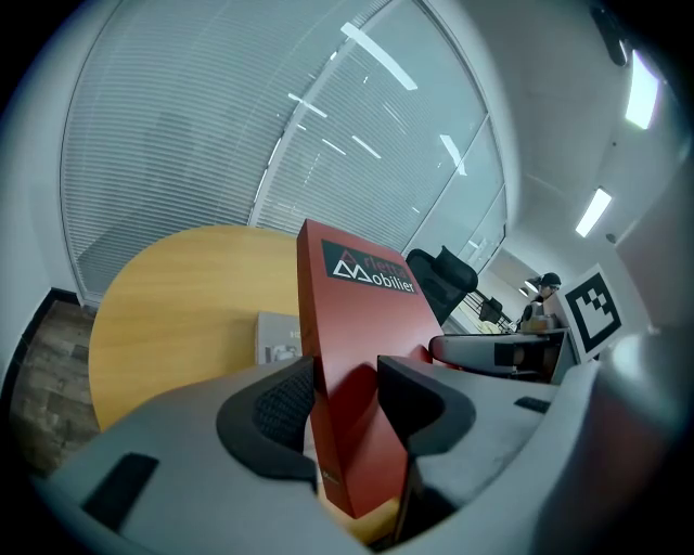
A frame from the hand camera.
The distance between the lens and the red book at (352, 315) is 12 cm.
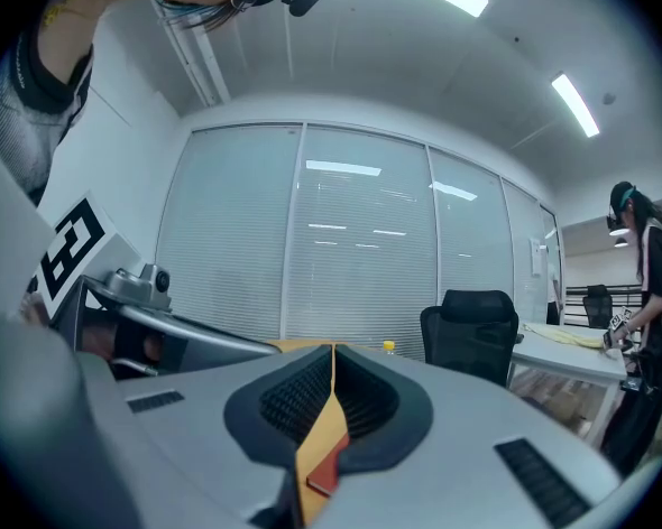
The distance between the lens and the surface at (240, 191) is 107 cm.
